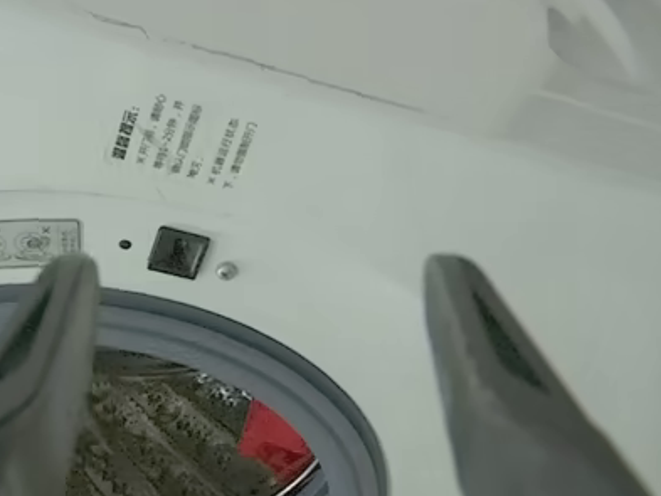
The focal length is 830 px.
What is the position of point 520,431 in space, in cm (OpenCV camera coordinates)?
(1.9, 1.8, 8.5)

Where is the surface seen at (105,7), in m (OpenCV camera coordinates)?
(-0.077, -0.083, 0.275)

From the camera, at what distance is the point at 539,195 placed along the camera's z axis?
13.05 inches

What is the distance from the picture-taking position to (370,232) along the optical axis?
13.03 inches

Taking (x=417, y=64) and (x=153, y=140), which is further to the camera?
(x=417, y=64)

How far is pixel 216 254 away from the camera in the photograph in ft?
1.160

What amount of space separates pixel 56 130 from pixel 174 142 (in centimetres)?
4.2

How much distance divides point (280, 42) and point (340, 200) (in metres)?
0.064

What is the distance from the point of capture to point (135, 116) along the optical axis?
0.940 ft

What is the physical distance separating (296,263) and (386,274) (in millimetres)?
41

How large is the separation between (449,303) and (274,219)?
0.221 m

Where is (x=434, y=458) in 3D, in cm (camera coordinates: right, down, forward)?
(5.6, 11.5, 46.2)

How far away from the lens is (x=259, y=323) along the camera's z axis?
38.3 centimetres

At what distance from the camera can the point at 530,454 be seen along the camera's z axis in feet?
0.273

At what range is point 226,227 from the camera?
345 mm

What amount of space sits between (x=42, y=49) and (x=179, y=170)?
6.5cm

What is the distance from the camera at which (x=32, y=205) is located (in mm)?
327

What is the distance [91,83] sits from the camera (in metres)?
0.277

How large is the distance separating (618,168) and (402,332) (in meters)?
0.121
